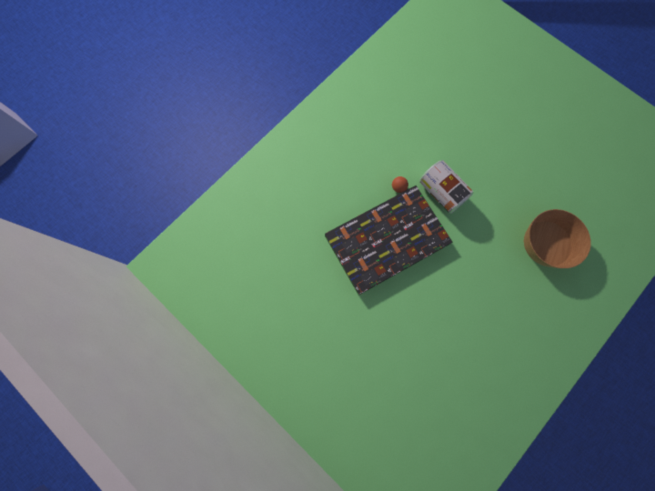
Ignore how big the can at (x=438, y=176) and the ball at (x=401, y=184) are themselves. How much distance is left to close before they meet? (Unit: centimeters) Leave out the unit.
2.7
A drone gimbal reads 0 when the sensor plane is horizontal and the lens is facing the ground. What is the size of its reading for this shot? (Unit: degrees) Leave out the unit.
14
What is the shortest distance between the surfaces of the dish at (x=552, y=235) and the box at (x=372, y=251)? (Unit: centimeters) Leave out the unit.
16.6
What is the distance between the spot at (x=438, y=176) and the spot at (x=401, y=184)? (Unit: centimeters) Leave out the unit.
8.6
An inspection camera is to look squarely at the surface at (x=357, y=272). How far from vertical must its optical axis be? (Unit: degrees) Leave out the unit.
0
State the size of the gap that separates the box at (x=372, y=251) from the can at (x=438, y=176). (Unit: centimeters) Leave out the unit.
1.1
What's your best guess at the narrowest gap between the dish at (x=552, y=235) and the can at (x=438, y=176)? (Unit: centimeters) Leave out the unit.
14.4
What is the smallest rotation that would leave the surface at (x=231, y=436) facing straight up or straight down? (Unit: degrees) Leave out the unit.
90
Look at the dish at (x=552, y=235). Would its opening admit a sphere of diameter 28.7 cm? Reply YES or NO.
NO
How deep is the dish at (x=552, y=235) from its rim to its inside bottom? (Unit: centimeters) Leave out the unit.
4.9
